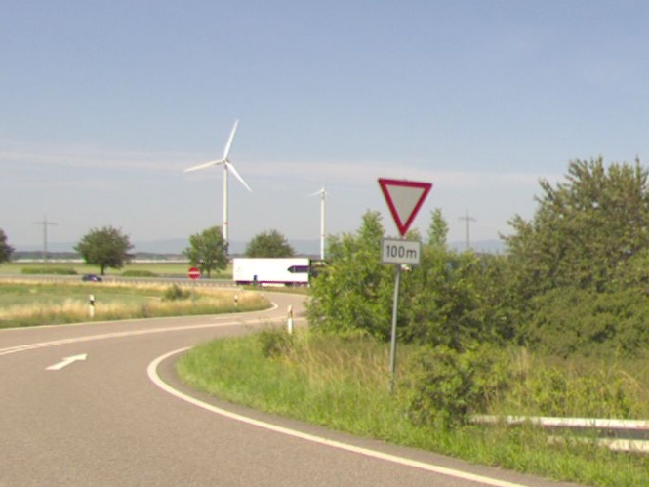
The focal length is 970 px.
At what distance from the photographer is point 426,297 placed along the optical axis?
33.0 metres

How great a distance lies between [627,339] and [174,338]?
55.0ft

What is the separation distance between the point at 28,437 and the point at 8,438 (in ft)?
0.64

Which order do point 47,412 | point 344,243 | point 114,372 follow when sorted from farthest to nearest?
point 344,243
point 114,372
point 47,412

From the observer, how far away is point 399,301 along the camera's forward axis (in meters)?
34.9

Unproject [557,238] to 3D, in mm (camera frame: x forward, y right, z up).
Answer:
(40060, 9768, 218)

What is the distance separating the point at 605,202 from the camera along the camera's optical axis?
40778 mm

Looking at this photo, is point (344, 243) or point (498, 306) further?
point (498, 306)

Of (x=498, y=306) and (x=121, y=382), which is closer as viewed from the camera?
(x=121, y=382)

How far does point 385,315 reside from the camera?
33.9 meters

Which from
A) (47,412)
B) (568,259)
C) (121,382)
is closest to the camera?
(47,412)

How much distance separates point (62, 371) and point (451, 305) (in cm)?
1549

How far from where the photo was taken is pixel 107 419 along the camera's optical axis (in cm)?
1352

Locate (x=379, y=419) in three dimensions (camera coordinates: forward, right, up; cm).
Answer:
(1142, 66, -198)

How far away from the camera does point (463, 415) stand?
406 inches

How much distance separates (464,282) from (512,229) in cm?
840

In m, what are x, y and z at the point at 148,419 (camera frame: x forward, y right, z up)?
(13.24, -2.16, -2.20)

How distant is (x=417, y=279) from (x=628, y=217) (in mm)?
10620

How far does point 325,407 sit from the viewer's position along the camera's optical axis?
1300 cm

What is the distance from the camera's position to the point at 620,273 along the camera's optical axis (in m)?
36.7

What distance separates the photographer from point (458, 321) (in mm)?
34450

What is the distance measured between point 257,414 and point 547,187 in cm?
3026

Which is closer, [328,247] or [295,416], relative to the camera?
[295,416]
